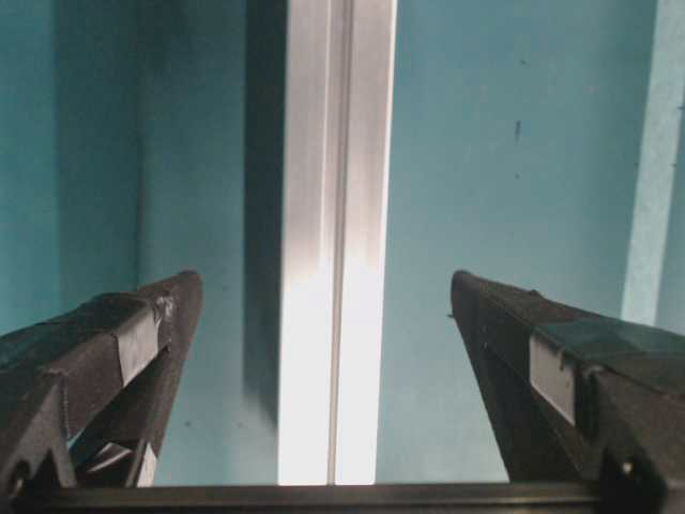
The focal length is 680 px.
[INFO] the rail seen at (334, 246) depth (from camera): 22cm
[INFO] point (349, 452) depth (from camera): 23cm
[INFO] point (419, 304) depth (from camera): 24cm
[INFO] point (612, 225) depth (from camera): 23cm
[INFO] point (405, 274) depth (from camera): 24cm
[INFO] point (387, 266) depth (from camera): 24cm
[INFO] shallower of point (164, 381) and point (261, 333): point (164, 381)
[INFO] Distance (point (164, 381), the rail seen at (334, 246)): 9cm
